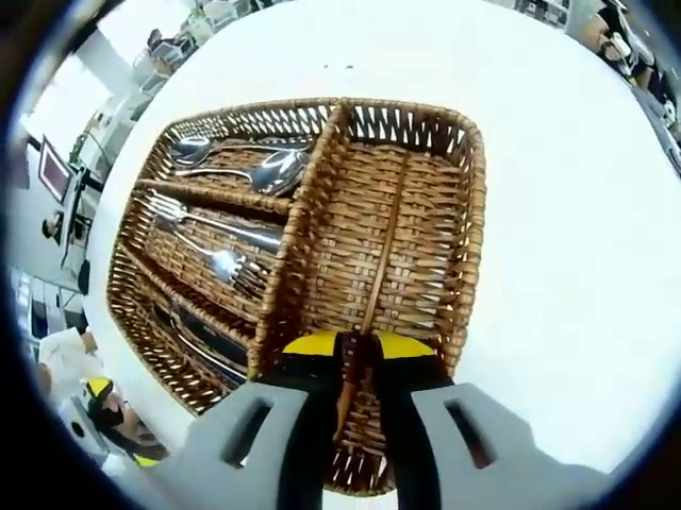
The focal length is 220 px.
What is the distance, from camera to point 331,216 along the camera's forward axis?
0.157m

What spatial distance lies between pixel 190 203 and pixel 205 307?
4.35 inches

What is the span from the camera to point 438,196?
0.149m

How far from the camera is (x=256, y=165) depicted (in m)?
0.184

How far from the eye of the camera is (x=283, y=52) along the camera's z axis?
0.266m

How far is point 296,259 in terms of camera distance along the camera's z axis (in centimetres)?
13.0

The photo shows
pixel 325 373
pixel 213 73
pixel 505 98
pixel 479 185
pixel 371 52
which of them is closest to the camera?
pixel 325 373

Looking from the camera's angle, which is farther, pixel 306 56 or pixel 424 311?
pixel 306 56

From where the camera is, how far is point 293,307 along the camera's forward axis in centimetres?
13.5

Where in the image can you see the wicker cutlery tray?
[468,228]

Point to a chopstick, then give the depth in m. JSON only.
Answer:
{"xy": [381, 260], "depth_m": 0.145}

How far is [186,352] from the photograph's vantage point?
0.154m

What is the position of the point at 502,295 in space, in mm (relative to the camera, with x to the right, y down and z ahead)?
(105, 40, 130)

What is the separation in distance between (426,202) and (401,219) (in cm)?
2.2

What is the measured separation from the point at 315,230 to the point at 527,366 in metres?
0.190

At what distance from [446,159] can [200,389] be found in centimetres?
28.6

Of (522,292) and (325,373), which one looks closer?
(325,373)

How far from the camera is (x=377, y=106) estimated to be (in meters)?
0.137

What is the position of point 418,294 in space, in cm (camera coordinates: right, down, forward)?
(4.1, 3.5, 13.6)
